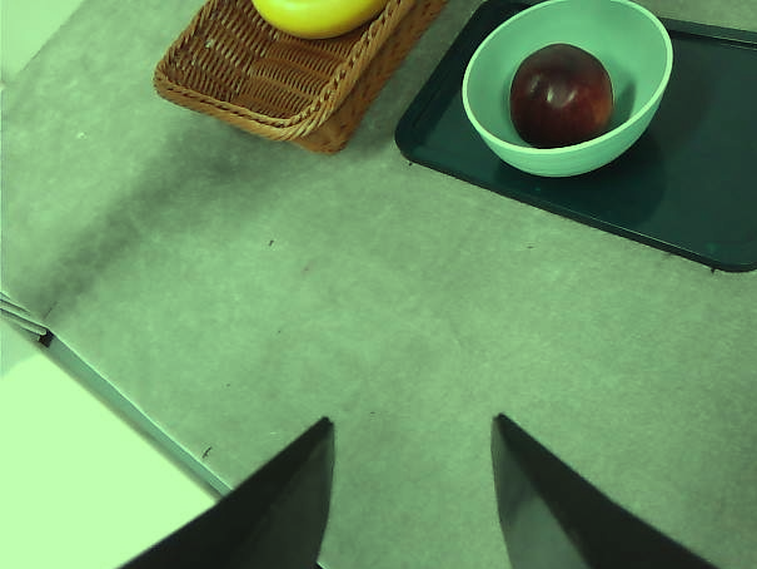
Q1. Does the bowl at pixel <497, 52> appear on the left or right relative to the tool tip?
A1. right

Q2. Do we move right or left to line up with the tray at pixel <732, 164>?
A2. right

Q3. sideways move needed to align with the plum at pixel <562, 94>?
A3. 88 mm to the right

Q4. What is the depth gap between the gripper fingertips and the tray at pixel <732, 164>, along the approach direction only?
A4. approx. 236 mm

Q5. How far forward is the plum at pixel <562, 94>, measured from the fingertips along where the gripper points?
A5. approx. 247 mm

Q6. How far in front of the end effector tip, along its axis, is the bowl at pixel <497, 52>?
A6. approx. 299 mm

